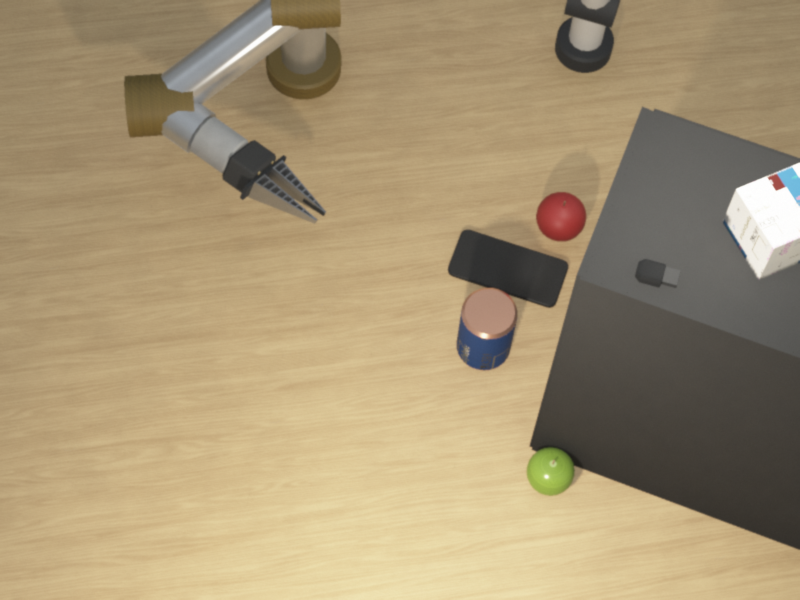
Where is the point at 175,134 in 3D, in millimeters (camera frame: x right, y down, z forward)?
(-302, -223, 2339)

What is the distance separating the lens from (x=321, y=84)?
99.01 inches

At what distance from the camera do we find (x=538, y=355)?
237.0cm

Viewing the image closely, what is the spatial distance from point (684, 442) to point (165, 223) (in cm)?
80.1

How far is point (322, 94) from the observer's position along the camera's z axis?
2538 mm

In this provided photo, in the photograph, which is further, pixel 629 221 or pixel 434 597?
pixel 434 597

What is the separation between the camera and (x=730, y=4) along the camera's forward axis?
8.671 ft

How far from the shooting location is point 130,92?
232.7 cm

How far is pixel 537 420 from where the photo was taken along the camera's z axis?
87.74 inches

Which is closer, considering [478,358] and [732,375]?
[732,375]

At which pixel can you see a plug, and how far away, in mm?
(656,274), 1849 mm

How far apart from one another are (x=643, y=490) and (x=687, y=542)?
0.288ft

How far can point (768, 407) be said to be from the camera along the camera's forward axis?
195.2 cm

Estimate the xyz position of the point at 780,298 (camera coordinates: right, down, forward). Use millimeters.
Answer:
(407, -2, 1860)

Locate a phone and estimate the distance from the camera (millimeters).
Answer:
(508,268), 2419 millimeters

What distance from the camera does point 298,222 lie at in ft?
8.034

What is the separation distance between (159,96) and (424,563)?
2.337 feet

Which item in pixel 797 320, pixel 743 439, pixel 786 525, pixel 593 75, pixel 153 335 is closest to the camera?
pixel 797 320

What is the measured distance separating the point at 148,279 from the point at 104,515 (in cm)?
34.5
